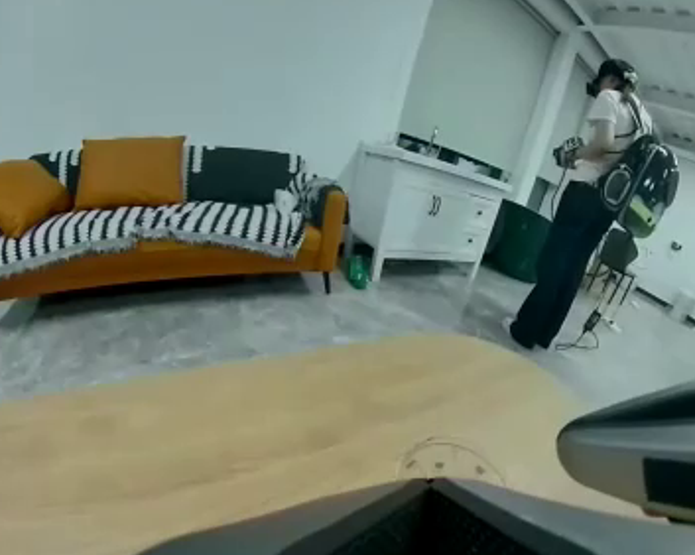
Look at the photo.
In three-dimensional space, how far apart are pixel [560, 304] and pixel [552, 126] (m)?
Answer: 2.341 metres
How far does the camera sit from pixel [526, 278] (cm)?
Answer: 236.2 centimetres
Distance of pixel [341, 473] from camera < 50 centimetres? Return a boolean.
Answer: True
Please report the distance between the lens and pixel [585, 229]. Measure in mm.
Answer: 1110 millimetres
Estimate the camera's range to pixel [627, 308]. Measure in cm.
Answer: 247.1 centimetres
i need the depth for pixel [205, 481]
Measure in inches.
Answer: 8.9 inches
